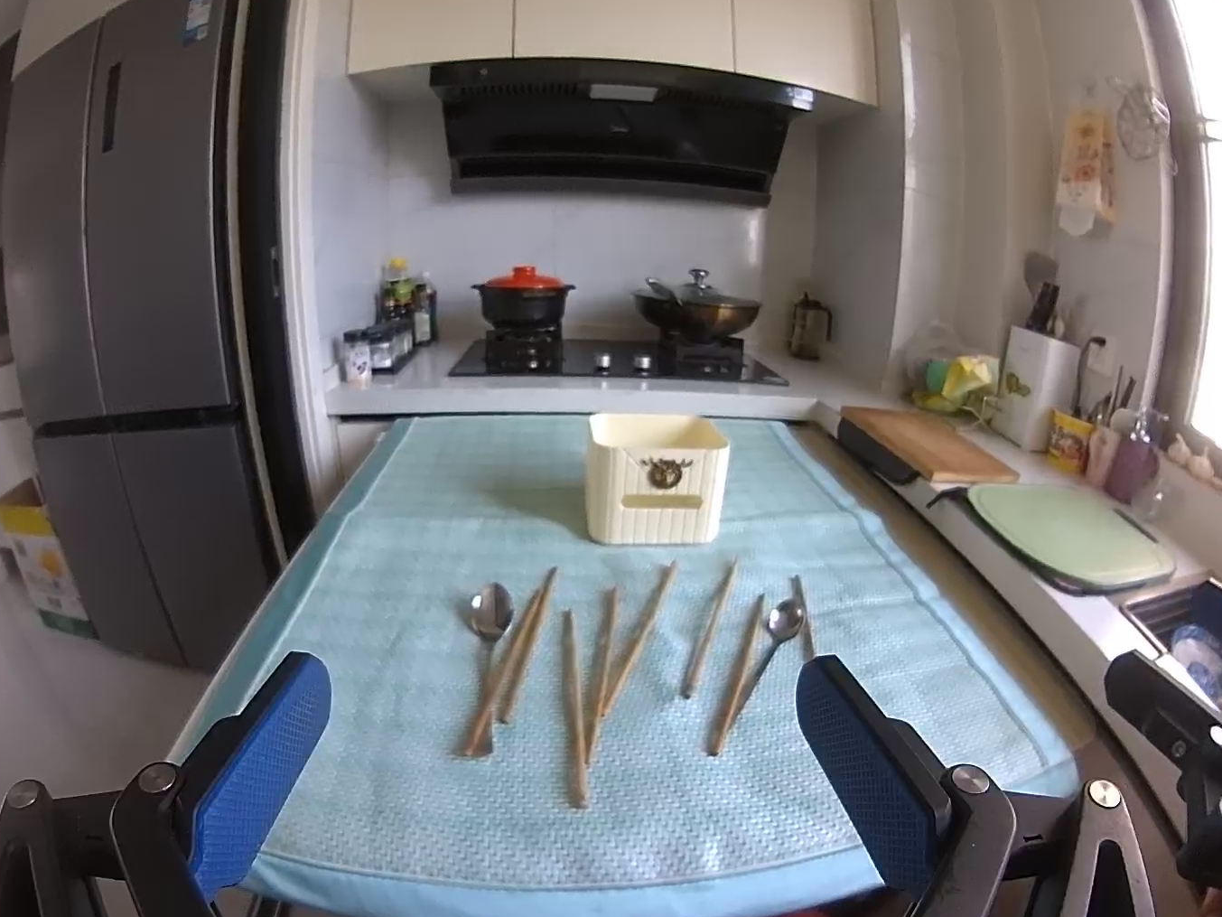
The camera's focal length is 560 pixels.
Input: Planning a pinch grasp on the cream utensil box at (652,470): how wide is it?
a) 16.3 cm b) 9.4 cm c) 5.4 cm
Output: a
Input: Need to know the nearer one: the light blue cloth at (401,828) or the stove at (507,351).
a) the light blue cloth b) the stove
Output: a
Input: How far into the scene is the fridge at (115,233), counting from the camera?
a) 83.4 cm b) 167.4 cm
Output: a
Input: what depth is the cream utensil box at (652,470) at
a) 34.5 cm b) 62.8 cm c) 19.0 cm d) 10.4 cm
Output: b
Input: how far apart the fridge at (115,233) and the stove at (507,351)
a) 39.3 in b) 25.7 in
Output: a
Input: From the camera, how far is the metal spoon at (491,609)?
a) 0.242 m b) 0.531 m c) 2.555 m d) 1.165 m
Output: b
